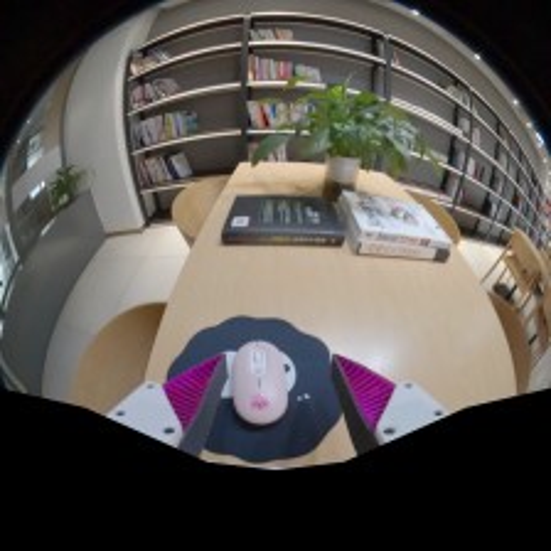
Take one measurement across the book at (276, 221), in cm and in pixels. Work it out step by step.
Real size ≈ 24.5 cm
Edge pixels: (227, 221), (340, 221)
Size in the image = 340 - 227 = 113 px
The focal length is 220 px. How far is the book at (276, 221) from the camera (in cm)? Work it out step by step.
Distance from the camera = focal length * real size / size in the image = 220 * 24.5 / 113 = 47.7 cm
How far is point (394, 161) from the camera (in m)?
0.468
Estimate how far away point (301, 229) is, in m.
0.417
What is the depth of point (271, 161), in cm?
165.2
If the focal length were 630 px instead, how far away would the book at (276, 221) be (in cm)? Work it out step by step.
Distance from the camera = focal length * real size / size in the image = 630 * 24.5 / 113 = 136.6 cm
